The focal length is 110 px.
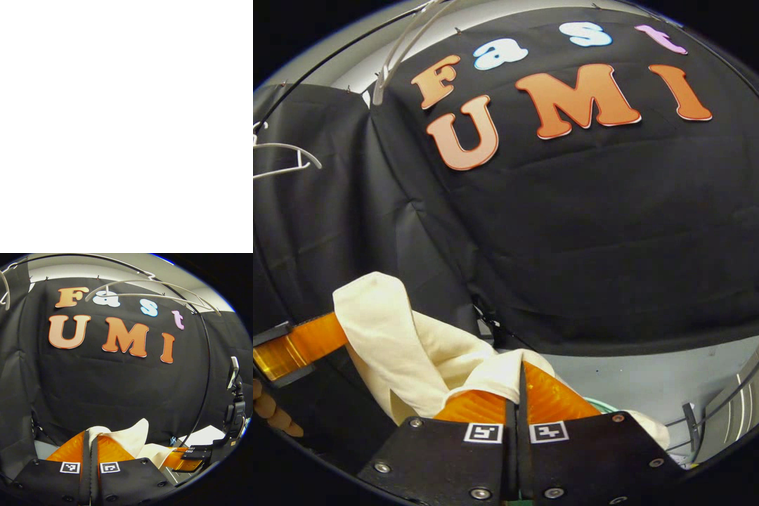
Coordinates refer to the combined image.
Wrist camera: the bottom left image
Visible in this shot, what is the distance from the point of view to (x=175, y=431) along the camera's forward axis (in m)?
0.957

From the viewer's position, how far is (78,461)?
63mm

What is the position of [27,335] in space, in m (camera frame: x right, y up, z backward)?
(-0.717, 0.414, -0.544)

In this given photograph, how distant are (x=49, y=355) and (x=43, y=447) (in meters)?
0.990

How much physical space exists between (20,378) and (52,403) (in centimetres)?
36.3

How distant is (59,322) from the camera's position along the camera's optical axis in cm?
61.7

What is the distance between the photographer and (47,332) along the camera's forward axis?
0.606 meters

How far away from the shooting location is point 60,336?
0.648 metres

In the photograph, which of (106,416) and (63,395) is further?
(106,416)

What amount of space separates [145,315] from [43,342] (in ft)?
2.859

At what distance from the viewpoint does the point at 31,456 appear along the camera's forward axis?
0.437 m

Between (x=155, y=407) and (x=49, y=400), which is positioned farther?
(x=155, y=407)

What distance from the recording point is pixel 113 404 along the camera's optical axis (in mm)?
889

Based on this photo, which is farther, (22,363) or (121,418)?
(121,418)

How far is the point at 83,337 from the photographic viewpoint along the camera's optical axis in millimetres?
698

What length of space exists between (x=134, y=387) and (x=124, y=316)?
641 millimetres

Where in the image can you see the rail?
(209, 358)

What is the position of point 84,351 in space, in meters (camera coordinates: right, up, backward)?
(-0.280, 0.225, -0.721)
